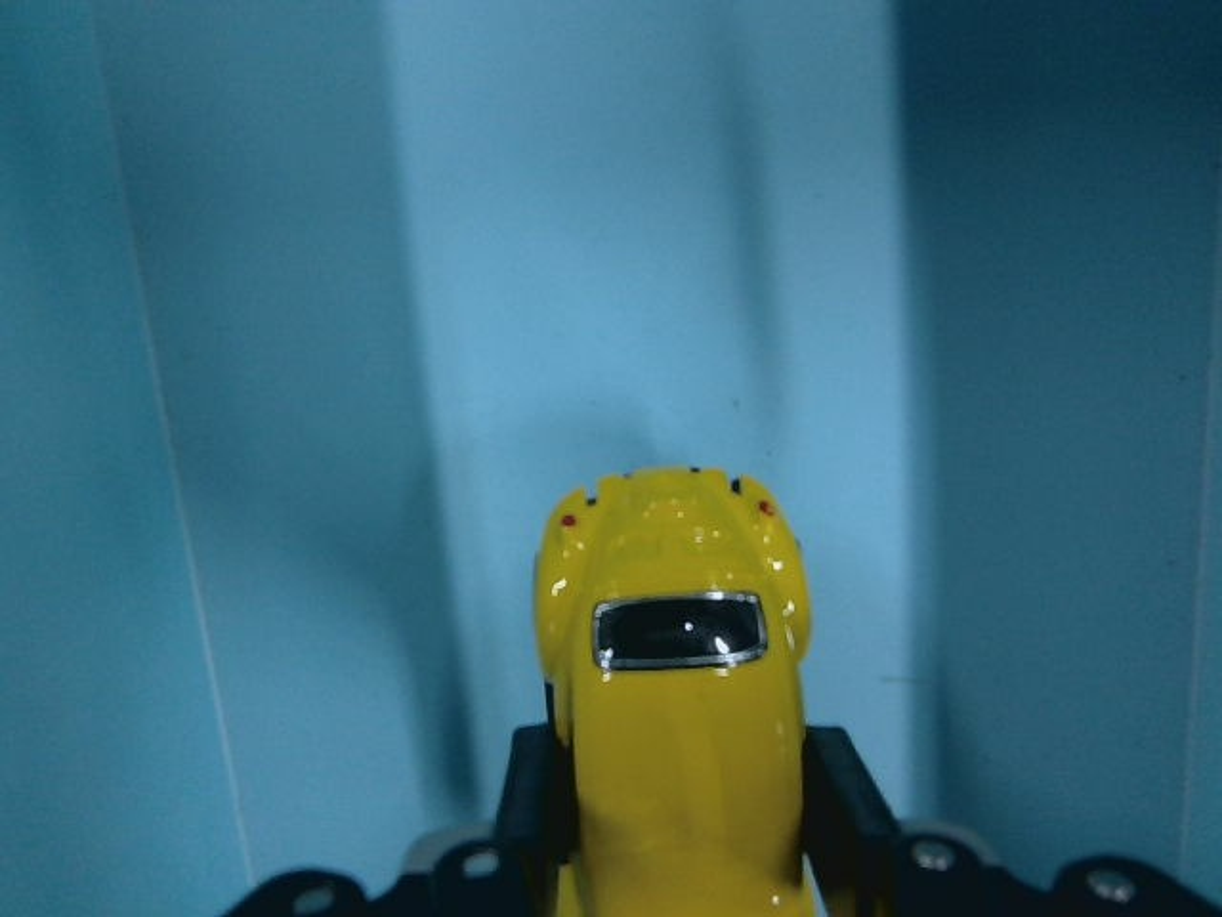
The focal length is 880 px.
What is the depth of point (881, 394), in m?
0.18
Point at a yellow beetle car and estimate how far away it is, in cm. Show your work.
Location: (673, 606)
Opposite edges: (550, 696), (798, 691)
Apparent size = sqrt((798 - 550)^2 + (696 - 691)^2) = 248 px
True size ≈ 4.0 cm
Depth = focal length * true size / apparent size = 880 * 4.0 / 248 = 14.2 cm
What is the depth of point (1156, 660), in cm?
18.4
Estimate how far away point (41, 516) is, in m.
0.16
